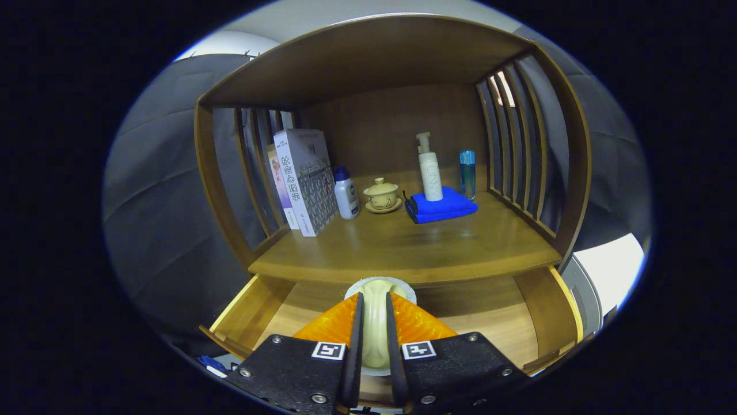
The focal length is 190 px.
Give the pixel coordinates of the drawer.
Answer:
(535,323)

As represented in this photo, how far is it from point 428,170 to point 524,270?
1.012 feet

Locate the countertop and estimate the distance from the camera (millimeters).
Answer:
(403,242), 303 millimeters

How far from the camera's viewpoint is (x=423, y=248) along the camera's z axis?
278mm

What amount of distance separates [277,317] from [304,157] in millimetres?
381

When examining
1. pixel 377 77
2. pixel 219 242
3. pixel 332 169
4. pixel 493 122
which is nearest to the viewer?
pixel 377 77

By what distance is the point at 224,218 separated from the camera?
0.808 ft

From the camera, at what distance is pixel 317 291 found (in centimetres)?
35.6

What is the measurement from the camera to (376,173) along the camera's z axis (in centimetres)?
50.9

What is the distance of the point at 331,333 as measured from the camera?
0.081m

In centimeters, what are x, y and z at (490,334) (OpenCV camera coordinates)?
(18.0, 21.1, 18.7)

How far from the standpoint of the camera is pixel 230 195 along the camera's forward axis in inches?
27.56

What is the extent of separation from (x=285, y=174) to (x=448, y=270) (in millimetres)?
329

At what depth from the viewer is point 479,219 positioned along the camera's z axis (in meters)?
0.324

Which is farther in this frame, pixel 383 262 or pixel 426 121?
pixel 426 121

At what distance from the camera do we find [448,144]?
43.8cm

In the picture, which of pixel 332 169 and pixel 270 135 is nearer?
pixel 270 135

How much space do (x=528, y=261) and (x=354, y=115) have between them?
1.740ft

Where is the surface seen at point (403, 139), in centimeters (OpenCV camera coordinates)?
(7.7, -22.7, 45.3)
